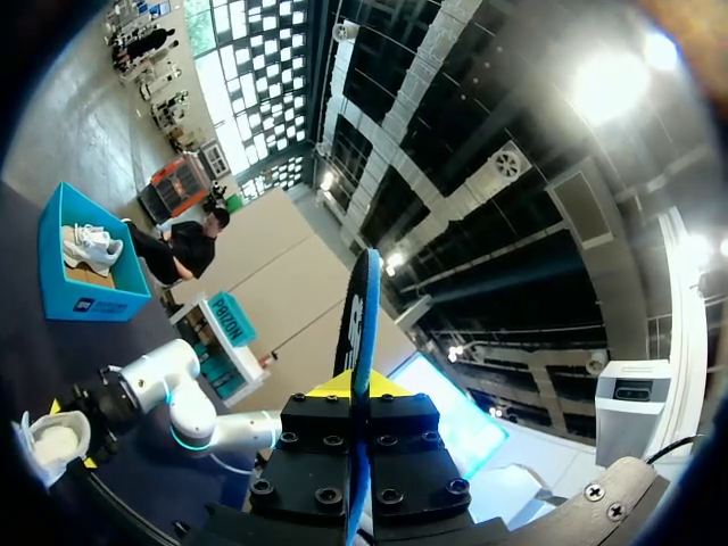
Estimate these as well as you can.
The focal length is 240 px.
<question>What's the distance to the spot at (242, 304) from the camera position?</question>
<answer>about 202 centimetres</answer>
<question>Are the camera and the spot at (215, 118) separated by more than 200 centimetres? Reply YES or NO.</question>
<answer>YES</answer>
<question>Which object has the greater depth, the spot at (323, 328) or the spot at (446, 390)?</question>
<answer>the spot at (323, 328)</answer>
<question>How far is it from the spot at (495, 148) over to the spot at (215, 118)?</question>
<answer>about 660 centimetres</answer>
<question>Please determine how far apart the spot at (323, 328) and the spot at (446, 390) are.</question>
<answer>about 117 centimetres</answer>
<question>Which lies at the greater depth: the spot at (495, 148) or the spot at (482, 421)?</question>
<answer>the spot at (495, 148)</answer>
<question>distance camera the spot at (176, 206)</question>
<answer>about 259 centimetres</answer>
